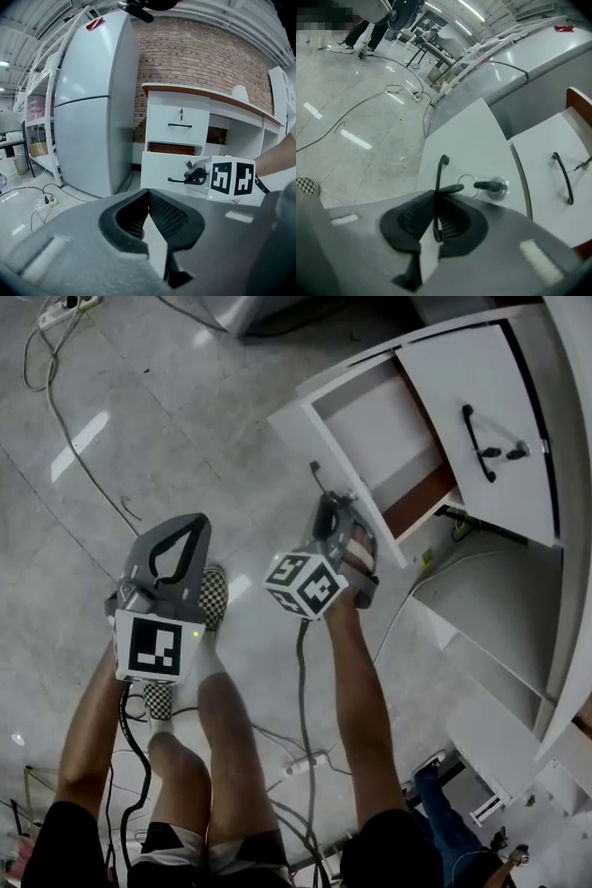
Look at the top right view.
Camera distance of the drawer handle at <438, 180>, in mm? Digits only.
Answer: 124
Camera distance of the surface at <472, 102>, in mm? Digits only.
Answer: 396
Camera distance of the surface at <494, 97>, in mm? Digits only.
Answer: 330
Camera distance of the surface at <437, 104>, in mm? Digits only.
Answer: 875
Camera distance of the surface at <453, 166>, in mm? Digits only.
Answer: 132
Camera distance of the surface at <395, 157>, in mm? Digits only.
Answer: 436
